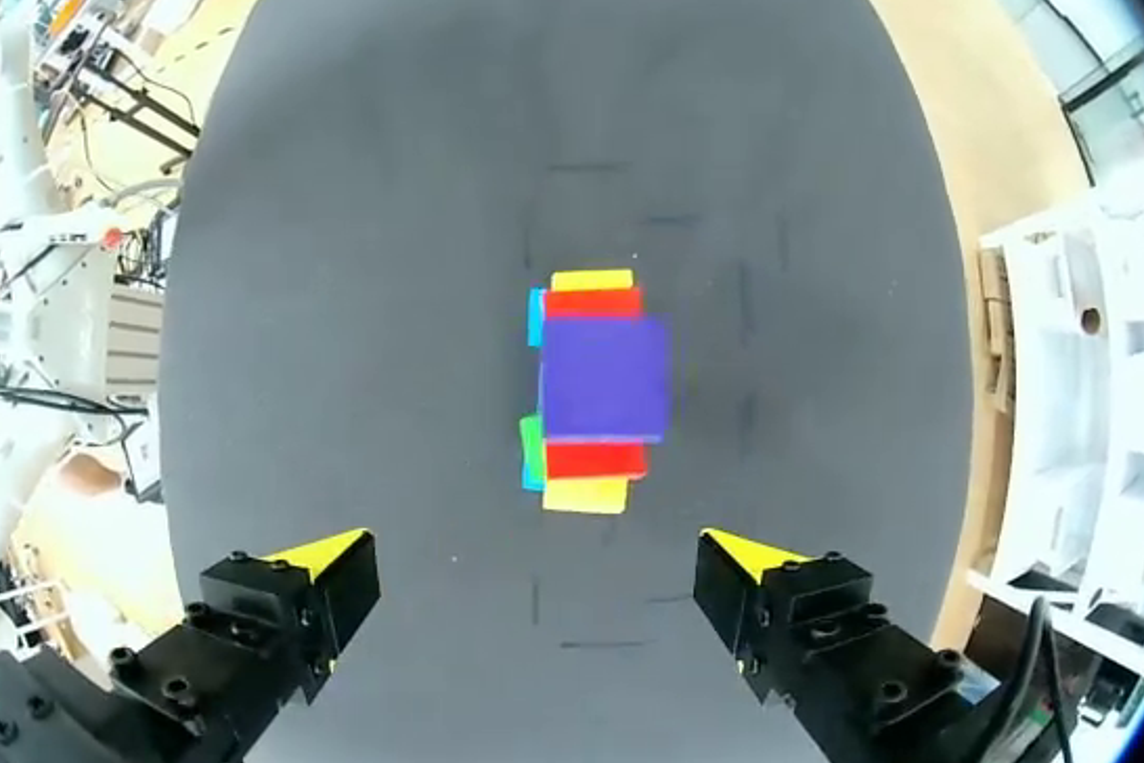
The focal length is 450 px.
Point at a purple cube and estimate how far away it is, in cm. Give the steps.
Position in the image: (606, 365)
Edge pixels: (541, 380), (667, 380)
Size in the image = 667 − 541 = 126 px
Actual size ≈ 3.8 cm
Depth = focal length × actual size / size in the image = 450 × 3.8 / 126 = 13.6 cm
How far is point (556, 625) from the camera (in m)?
0.25
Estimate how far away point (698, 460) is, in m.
0.24
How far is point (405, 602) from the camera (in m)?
0.26
